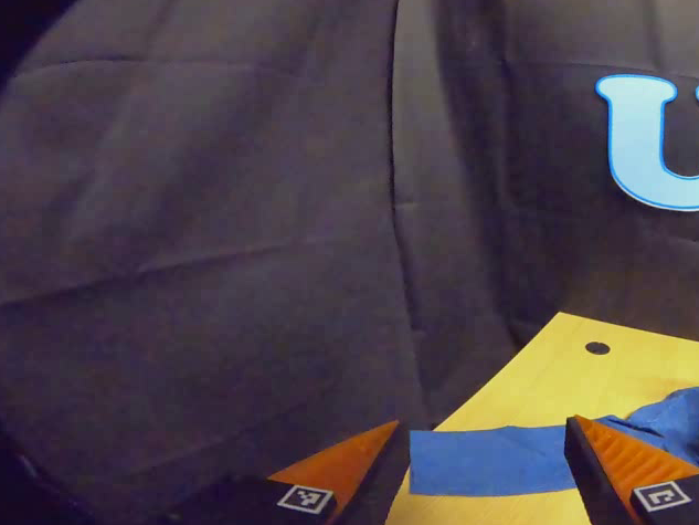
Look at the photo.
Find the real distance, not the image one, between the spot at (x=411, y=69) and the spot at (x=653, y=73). 524 mm
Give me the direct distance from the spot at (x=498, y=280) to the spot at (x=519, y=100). 501 mm
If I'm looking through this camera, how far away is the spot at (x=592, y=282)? 635 mm
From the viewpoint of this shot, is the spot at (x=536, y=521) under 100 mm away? no
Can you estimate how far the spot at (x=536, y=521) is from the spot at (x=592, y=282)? 600 mm
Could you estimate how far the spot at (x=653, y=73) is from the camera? 390 mm
